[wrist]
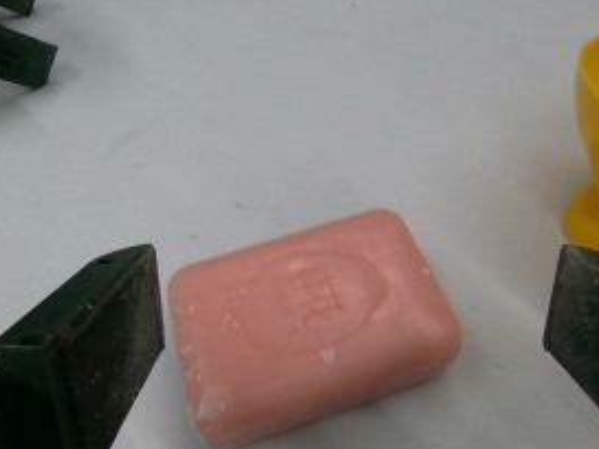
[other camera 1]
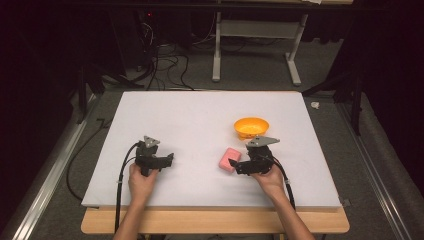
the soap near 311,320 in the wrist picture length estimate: 7.4 cm
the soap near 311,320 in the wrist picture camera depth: 13.2 cm
